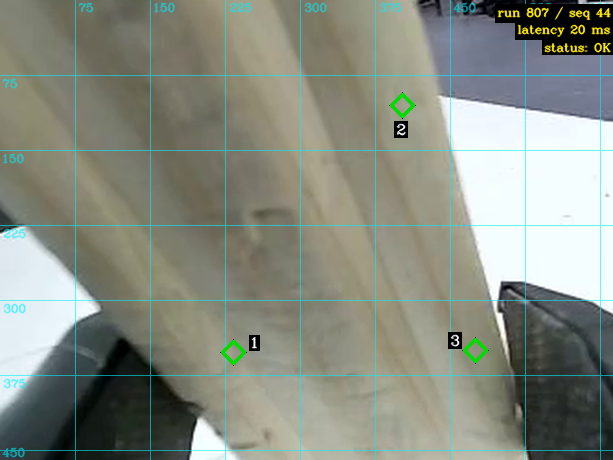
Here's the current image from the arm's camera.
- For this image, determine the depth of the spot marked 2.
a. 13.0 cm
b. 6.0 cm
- b
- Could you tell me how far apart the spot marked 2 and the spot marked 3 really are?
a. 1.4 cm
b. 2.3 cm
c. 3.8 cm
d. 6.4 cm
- c
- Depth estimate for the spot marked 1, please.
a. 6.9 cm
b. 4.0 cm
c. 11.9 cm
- a
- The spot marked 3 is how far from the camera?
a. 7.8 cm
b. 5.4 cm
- a
